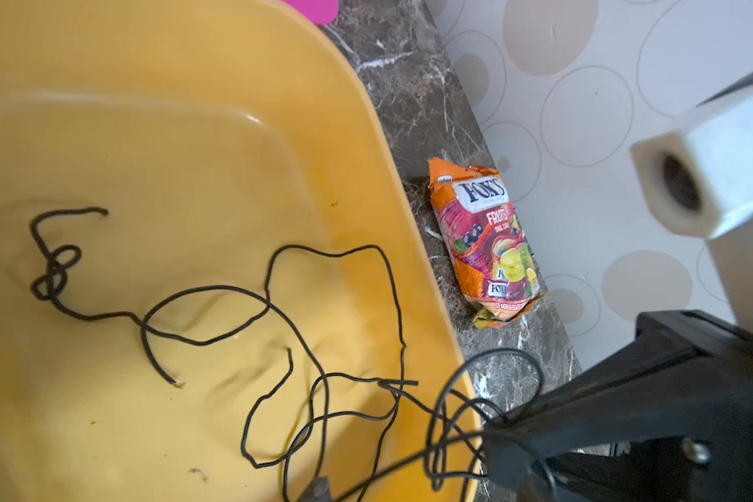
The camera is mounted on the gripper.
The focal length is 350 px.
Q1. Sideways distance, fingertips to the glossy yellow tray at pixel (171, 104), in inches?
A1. left by 5

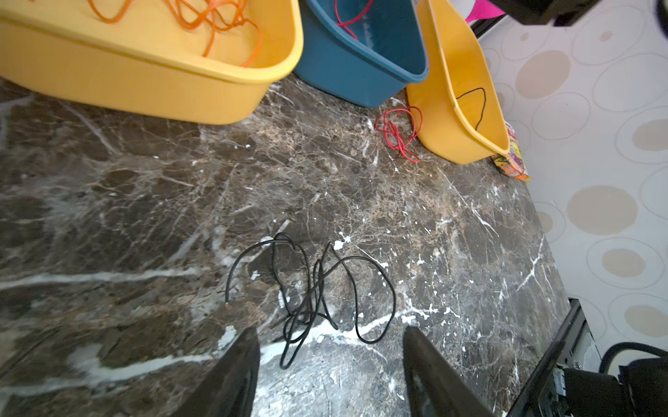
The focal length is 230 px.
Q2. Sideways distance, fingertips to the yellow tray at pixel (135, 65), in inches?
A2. left by 3

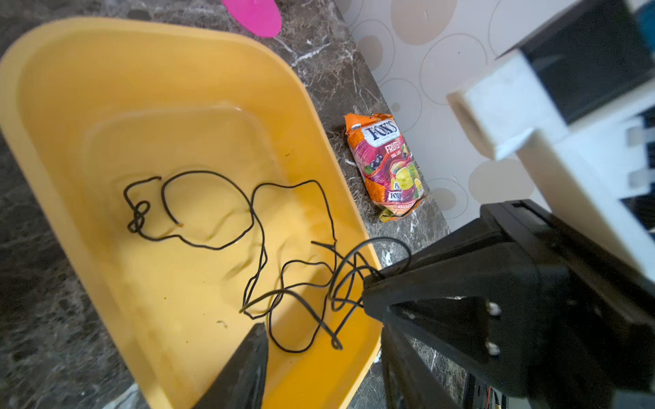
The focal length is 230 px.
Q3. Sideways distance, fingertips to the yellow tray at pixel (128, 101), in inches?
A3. left by 5

